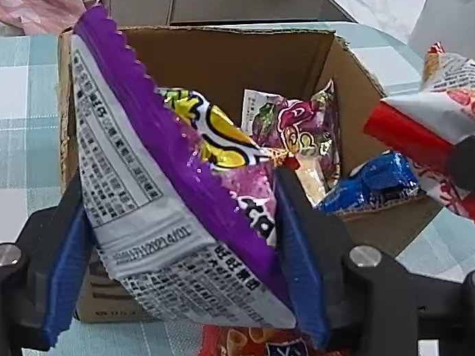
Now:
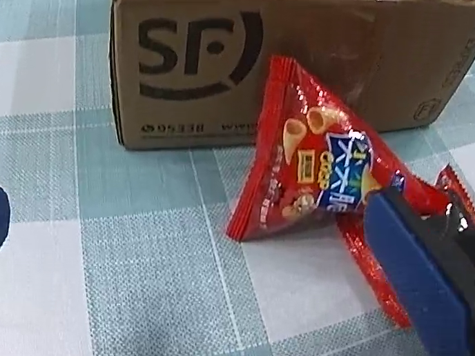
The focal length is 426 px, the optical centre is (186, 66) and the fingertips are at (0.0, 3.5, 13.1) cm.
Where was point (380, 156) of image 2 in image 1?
out of view
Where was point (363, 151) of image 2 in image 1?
[299, 355]
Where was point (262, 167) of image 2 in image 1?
out of view
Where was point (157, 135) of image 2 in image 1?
[111, 316]
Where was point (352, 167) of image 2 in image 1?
out of view
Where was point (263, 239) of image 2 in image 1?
out of view
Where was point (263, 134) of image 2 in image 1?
[207, 334]
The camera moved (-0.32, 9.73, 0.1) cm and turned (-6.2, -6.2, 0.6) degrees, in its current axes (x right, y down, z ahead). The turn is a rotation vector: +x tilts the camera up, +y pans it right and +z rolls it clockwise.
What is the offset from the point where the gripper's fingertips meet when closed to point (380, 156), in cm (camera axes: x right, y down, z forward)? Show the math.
Match in image 1: out of view, so can't triangulate
Depth ≈ 20.0 cm
Right of the camera ≈ 10.0 cm
Down from the camera ≈ 4.7 cm
From the fingertips = (right, down, depth) − fingertips = (10.0, 4.7, 20.0) − (0.0, 3.5, 13.1) = (10.0, 1.2, 6.9) cm
Would closing now pinch that exact spot? no
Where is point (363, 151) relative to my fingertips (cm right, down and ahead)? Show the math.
Match in image 1: (299, 355)
Lens distortion: too large to triangulate
Depth ≈ 20.1 cm
Right of the camera ≈ 9.0 cm
Down from the camera ≈ 4.3 cm
From the fingertips = (right, down, depth) − fingertips = (9.0, 4.3, 20.1) − (0.0, 3.5, 13.1) = (9.0, 0.8, 7.0) cm
Would closing now pinch that exact spot? no
